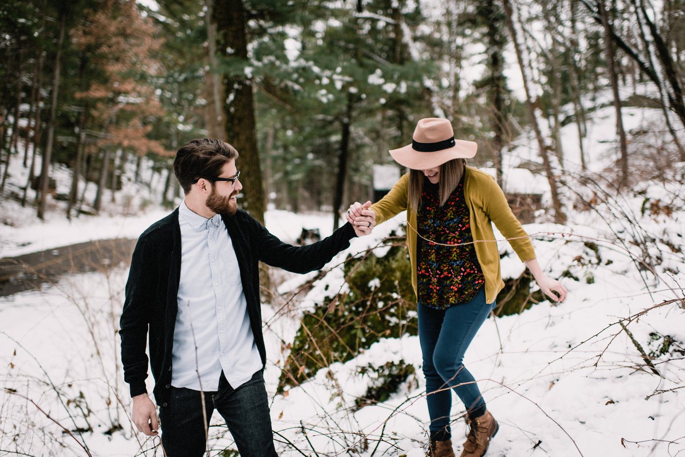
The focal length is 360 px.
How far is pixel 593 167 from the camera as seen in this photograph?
21.1m

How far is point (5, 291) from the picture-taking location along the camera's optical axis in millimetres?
5984

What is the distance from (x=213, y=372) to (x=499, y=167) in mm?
3962

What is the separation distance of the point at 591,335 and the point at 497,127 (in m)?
5.66

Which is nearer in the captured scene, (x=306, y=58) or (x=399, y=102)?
(x=306, y=58)

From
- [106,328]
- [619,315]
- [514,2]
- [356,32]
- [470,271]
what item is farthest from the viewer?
[356,32]

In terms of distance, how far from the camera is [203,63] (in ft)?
23.8

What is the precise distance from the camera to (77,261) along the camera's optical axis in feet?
28.5

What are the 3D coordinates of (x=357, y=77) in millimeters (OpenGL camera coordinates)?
(393, 4009, -9445)

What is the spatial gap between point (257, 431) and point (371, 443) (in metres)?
1.31

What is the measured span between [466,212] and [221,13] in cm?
656

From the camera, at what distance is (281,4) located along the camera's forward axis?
7027mm

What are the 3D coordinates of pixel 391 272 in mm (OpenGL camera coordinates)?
(542, -482, -3906)

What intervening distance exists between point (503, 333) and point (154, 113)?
64.0 ft

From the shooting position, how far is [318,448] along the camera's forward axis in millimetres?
2615

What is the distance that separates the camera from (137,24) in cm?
1198

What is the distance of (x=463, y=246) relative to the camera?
2.06m

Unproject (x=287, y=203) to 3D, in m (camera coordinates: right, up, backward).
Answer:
(-5.15, 2.32, -33.47)

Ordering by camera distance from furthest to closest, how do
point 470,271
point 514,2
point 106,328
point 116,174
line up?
1. point 116,174
2. point 514,2
3. point 106,328
4. point 470,271

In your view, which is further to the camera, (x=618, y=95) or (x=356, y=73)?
(x=356, y=73)

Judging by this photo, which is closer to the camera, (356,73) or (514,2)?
(514,2)

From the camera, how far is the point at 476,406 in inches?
82.7

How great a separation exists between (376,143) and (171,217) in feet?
58.1
